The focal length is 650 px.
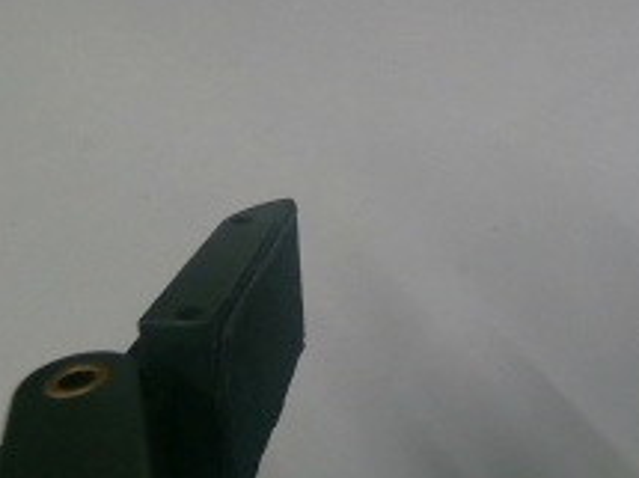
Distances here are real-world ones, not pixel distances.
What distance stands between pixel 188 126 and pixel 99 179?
0.028 meters

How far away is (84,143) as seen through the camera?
0.666 feet

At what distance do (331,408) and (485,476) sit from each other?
3.4 centimetres

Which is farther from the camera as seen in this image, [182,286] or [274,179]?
[274,179]

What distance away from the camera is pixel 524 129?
0.551ft

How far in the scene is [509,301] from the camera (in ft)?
0.463

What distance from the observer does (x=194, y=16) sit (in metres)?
0.231

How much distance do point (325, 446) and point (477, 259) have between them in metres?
0.053

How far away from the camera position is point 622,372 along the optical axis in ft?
0.413

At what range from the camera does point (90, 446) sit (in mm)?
62

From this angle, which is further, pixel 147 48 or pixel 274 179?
pixel 147 48

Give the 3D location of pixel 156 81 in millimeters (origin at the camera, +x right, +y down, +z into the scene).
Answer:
(-51, -50, 214)

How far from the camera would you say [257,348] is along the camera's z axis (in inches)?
3.19

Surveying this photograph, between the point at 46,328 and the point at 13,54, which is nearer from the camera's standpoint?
the point at 46,328

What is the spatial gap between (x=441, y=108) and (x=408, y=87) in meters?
0.014

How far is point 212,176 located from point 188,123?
0.080 ft

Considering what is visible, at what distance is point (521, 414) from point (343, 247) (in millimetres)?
58

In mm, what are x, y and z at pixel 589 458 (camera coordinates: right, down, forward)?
(51, 42, 119)

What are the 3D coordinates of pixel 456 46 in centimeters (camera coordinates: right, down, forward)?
(4.2, -6.0, 19.4)

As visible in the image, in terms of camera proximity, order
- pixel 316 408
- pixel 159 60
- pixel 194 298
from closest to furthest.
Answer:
1. pixel 194 298
2. pixel 316 408
3. pixel 159 60

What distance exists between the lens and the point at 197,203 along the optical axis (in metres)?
0.180

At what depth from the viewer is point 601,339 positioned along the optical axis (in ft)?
0.428

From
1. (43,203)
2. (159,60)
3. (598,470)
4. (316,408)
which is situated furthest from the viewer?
(159,60)
